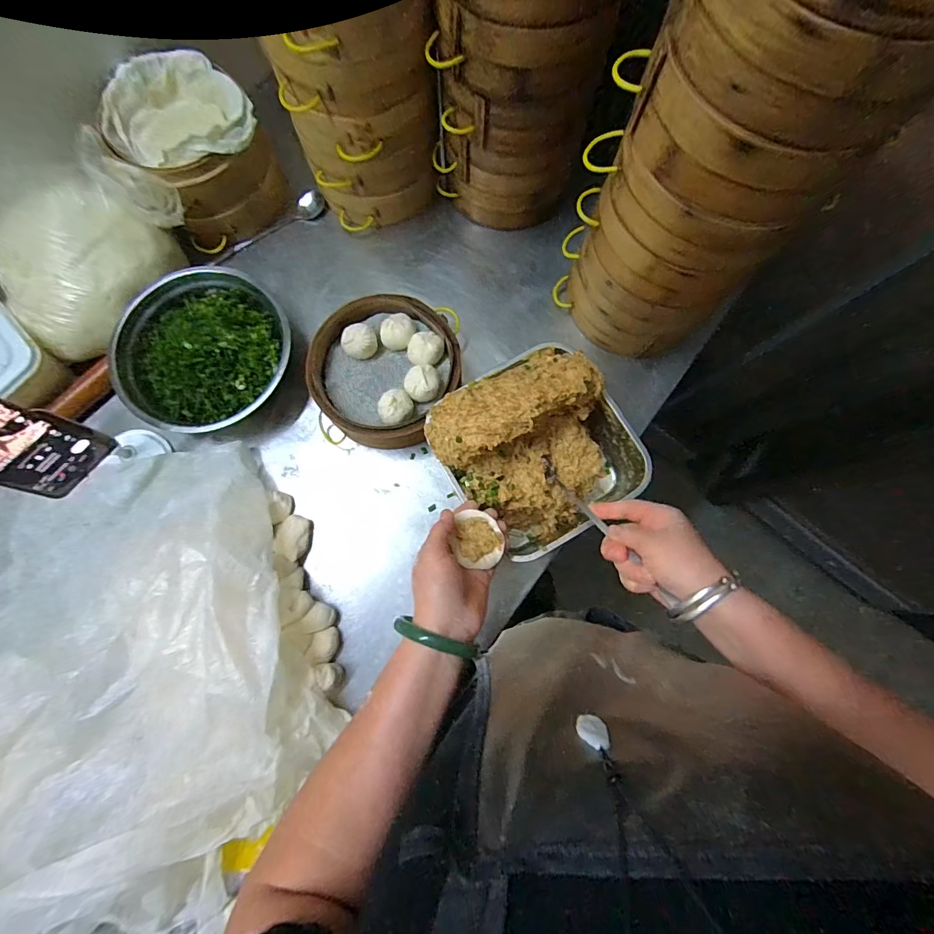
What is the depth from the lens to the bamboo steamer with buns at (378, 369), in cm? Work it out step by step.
Edge pixels: (304, 371), (462, 371)
Actual size across the view ≈ 19.4 cm
Apparent size = 462 - 304 = 158 px
Focal length ≈ 440 px
Distance from the camera = focal length * actual size / apparent size = 440 * 19.4 / 158 = 54.0 cm
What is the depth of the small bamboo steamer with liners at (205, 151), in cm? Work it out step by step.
Edge pixels: (122, 63), (272, 225)
Actual size across the view ≈ 28.5 cm
Apparent size = sqrt((272 - 122)^2 + (225 - 63)^2) = 221 px
Distance from the camera = focal length * actual size / apparent size = 440 * 28.5 / 221 = 56.7 cm
